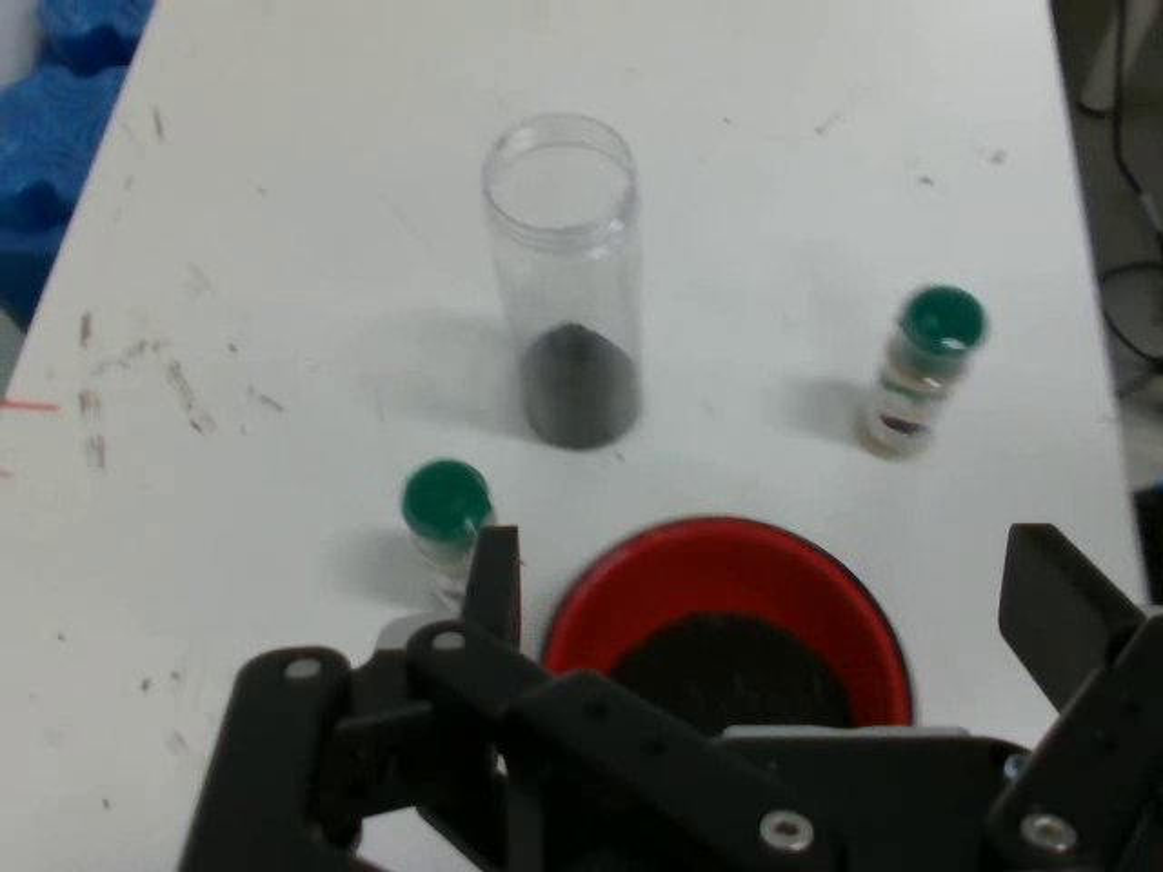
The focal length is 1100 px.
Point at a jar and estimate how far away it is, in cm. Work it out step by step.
Location: (566, 280)
Endpoints: (500, 284), (638, 278)
Size in pixels = √((638 - 500)² + (284 - 278)²) = 138 px
Physical size ≈ 5.9 cm
Depth = focal length · physical size / size in pixels = 1100 · 5.9 / 138 = 47.0 cm
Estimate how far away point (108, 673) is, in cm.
53.3
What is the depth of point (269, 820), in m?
0.105
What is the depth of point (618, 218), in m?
0.427
